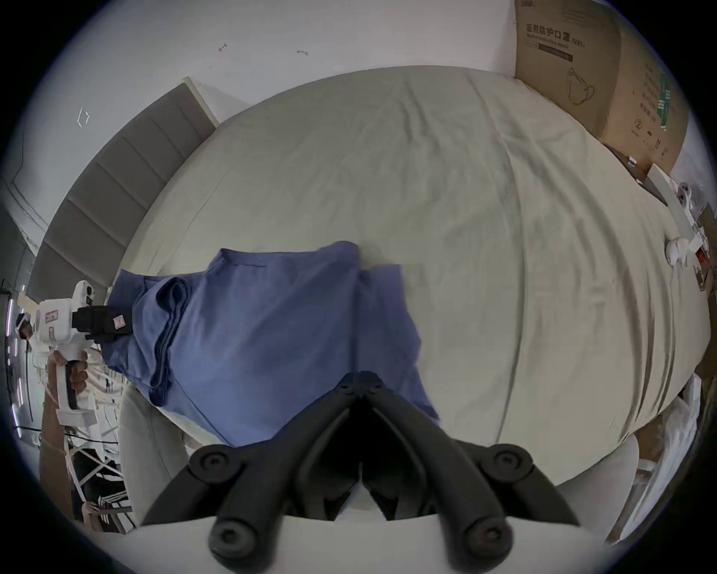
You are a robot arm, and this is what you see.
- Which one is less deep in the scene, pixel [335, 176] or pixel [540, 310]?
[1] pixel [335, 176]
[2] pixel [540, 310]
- 2
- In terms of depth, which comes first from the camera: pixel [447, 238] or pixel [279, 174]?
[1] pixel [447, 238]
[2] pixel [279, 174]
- 1
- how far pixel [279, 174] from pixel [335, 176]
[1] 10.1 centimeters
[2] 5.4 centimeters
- 1
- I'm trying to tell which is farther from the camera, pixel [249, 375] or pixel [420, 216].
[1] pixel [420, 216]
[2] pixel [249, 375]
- 1
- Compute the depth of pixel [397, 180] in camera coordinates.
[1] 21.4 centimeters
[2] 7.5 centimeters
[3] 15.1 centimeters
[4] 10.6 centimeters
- 1
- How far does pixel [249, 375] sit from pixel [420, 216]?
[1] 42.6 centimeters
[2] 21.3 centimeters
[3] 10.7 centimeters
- 2
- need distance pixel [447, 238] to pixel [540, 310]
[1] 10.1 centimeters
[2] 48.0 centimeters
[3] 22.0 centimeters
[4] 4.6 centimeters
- 1
